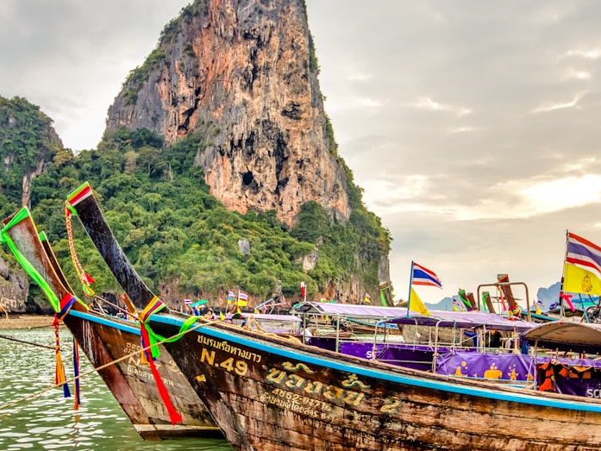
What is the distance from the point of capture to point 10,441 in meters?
9.10

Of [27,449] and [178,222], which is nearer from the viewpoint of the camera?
[27,449]

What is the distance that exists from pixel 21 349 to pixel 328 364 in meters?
28.0

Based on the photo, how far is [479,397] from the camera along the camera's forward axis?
21.8ft

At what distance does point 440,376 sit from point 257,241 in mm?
66889

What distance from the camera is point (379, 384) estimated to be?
6.51m

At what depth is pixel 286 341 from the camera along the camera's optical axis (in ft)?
21.7

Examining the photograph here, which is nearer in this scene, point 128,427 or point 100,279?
point 128,427

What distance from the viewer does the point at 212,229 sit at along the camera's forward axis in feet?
233

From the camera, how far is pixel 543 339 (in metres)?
9.60

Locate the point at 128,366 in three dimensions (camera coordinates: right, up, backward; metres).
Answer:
(-2.73, -2.25, -9.23)

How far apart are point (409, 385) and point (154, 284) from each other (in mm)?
61611

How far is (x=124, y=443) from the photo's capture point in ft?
29.8

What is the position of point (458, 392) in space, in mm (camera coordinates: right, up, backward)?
(1763, -1873, -6564)

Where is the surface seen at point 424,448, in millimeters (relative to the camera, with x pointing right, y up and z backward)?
(1417, -2554, -6704)

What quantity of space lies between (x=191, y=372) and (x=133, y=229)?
64707 mm

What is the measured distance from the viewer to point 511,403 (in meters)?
6.71

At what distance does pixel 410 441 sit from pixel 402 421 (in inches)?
10.8

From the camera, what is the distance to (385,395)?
6543 millimetres

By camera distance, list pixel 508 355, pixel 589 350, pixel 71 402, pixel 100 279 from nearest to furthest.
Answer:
pixel 508 355
pixel 589 350
pixel 71 402
pixel 100 279

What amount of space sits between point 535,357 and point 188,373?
5.11 meters

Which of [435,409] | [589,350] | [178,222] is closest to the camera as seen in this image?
[435,409]

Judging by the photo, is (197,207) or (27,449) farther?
(197,207)
